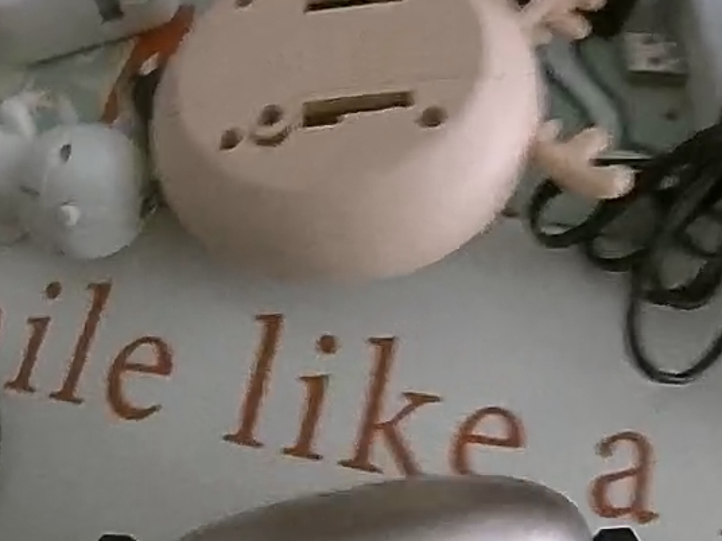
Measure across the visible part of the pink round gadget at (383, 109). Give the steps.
Actual span ~ 6.8 cm
Edges: (154, 146), (540, 85)
Span in pixels = sqrt((540 - 154)**2 + (146 - 85)**2) = 391 px
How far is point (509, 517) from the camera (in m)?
0.10
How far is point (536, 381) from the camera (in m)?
0.15
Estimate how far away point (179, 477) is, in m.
0.15
